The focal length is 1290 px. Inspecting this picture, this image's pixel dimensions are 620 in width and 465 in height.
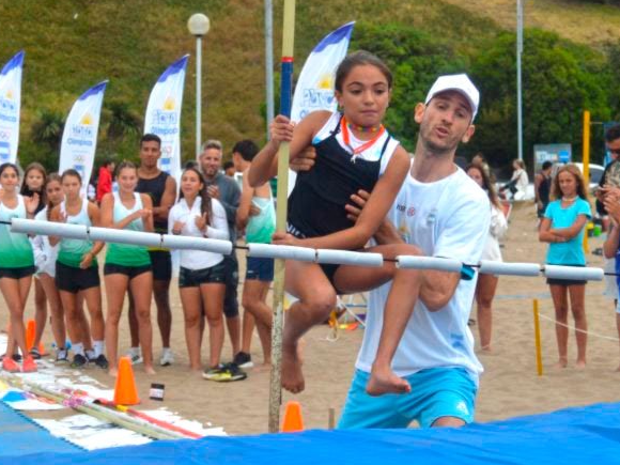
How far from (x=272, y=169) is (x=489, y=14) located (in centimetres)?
5381

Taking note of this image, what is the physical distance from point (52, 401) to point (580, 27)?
51278mm

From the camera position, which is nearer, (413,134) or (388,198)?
(388,198)

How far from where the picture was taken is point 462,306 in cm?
476

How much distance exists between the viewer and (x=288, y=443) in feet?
12.0

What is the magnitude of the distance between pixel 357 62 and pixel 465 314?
1.01 m

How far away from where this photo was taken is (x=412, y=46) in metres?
44.0

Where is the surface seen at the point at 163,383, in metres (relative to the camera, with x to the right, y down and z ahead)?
(-1.21, 1.24, 10.76)

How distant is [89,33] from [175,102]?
3479 cm

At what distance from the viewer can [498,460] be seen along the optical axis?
339cm

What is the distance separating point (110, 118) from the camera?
4440 centimetres

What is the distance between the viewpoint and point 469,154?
42607mm

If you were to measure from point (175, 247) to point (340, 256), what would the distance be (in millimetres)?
665

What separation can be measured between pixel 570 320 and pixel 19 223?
10.7 meters

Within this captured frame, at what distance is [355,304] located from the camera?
15.0m

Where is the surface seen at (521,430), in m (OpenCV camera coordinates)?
(0.64, 0.60, 3.86)

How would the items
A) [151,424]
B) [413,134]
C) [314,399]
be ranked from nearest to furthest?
[151,424] → [314,399] → [413,134]

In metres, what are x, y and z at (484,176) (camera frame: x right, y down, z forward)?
(1.71, -0.55, 12.61)

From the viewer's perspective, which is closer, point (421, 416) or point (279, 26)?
point (421, 416)

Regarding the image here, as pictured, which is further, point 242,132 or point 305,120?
point 242,132

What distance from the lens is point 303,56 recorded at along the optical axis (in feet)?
170

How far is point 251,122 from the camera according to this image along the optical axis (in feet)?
156

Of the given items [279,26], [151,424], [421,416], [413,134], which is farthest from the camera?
[279,26]
